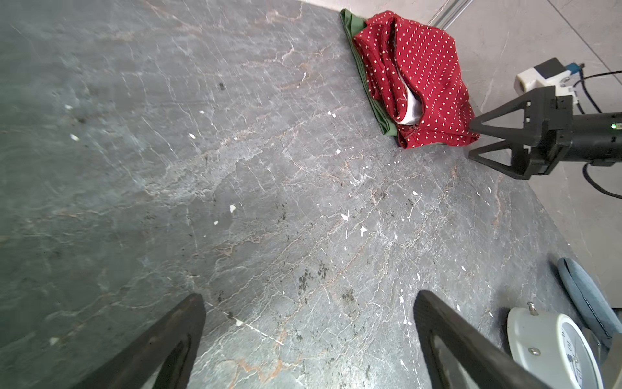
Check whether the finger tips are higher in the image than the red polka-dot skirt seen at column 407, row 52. no
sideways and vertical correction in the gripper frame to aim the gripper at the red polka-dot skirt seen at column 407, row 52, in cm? 14.3 centimeters right, 10.9 centimeters up
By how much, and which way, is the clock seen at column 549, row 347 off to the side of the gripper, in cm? 24.9 centimeters right
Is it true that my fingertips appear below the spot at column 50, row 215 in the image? yes
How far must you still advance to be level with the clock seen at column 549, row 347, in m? approximately 0.068 meters
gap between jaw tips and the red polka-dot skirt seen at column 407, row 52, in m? approximately 0.356 meters
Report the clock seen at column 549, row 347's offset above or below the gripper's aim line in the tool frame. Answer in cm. 15.4 centimeters down
